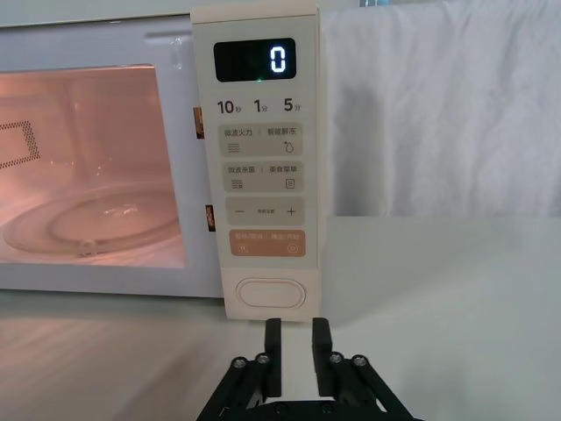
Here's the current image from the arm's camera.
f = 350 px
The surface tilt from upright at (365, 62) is 3°.
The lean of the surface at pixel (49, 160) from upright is 7°.
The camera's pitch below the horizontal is 22°.
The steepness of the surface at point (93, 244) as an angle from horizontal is 0°.
